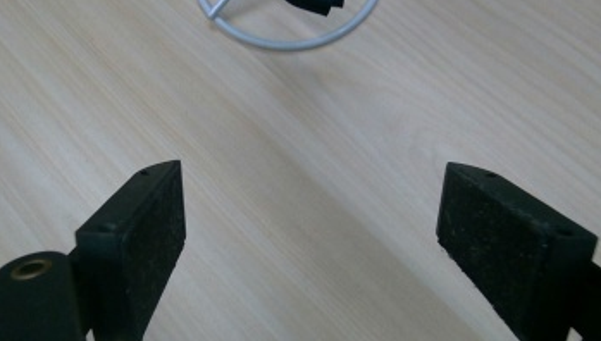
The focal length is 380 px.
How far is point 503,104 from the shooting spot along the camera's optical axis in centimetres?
24.4

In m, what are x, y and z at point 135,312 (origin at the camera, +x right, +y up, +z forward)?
(-0.031, -0.026, 0.068)

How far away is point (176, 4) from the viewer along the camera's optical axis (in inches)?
10.11

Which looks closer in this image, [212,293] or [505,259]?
[505,259]

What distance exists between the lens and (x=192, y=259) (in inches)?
8.65

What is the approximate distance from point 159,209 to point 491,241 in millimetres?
72

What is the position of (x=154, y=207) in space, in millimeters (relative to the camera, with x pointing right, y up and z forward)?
(-31, -8, 78)

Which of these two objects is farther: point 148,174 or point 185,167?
point 185,167

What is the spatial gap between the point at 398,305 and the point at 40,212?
22.4 centimetres

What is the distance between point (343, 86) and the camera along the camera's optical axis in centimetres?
24.4

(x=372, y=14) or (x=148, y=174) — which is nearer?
(x=148, y=174)

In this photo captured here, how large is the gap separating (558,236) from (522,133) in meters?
0.198

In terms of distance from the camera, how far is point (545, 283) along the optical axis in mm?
70

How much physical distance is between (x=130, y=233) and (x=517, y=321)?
0.075 meters

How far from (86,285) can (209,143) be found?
0.580ft

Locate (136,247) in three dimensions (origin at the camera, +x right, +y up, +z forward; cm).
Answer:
(-3.1, -1.4, 6.8)

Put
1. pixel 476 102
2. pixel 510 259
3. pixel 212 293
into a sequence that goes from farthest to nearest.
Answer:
pixel 476 102, pixel 212 293, pixel 510 259

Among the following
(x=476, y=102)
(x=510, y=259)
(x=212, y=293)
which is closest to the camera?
(x=510, y=259)

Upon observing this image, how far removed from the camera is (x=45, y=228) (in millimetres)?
223

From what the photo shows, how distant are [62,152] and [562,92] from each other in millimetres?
324

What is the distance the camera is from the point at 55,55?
24.8 centimetres

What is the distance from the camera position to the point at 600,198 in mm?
232

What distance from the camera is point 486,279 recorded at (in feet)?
0.278
